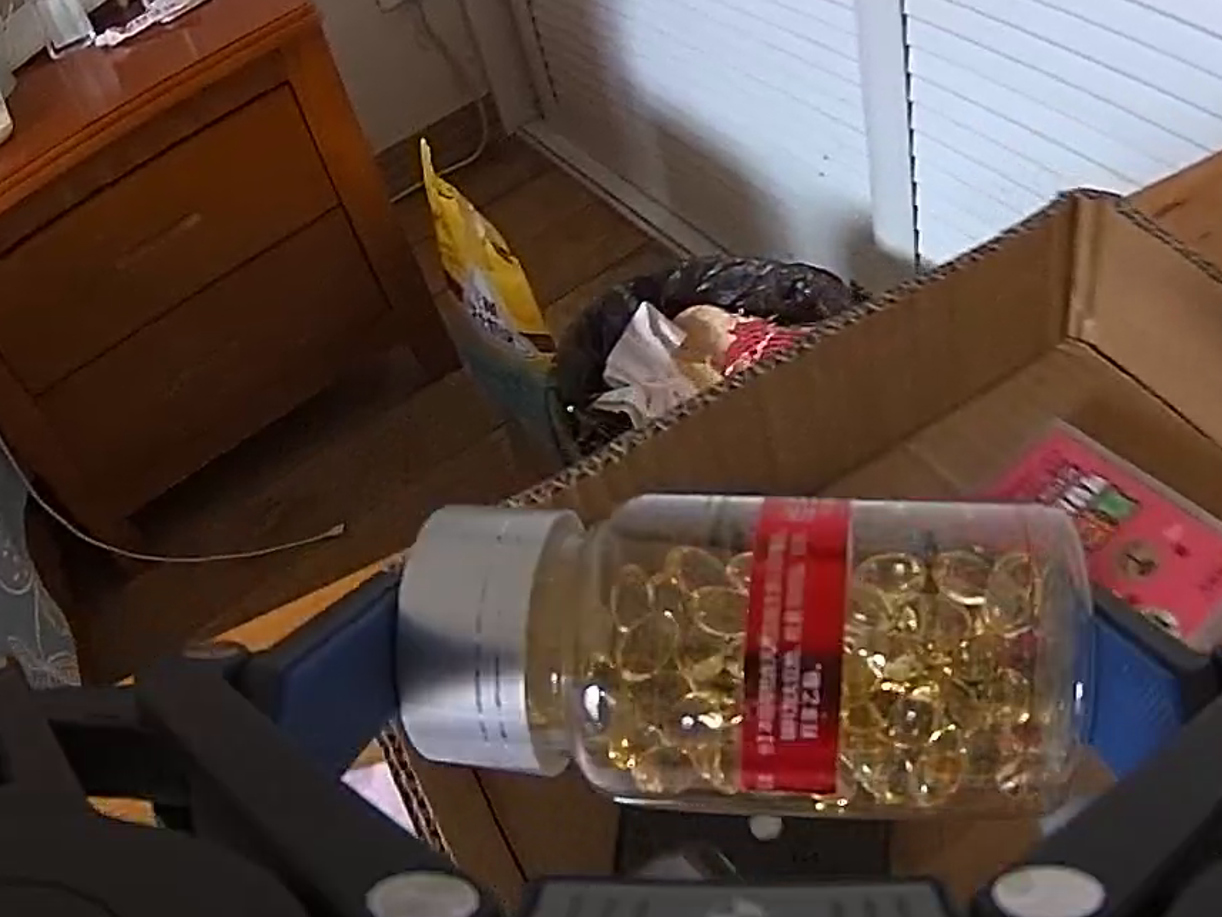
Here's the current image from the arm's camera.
How far should the jaws open to grab the capsule bottle? about 4.1cm
From where this photo was taken, how far away is the capsule bottle? about 12.3cm
